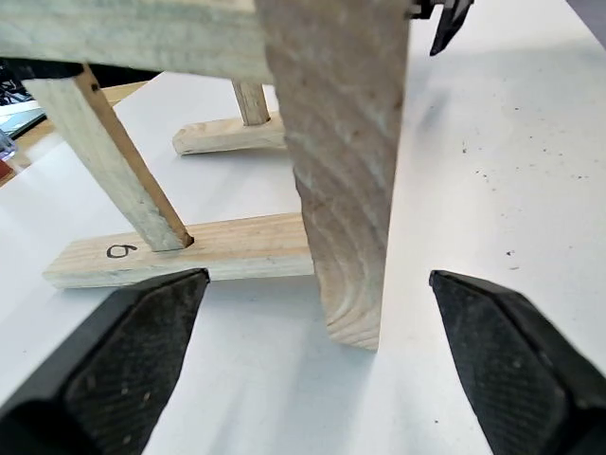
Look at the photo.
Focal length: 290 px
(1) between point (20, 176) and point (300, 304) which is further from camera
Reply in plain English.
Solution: That's point (20, 176).
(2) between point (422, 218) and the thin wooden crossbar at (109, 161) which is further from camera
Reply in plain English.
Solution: That's point (422, 218).
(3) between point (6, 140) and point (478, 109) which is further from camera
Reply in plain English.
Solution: That's point (6, 140).
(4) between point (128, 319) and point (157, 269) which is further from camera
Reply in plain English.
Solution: That's point (157, 269).
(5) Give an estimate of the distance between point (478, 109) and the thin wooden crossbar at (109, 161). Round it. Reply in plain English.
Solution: Roughly 11 inches in a straight line.
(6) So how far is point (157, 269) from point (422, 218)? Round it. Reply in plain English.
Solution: Close to 7 inches.
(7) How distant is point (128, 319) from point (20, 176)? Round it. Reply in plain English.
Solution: That's roughly 18 inches.
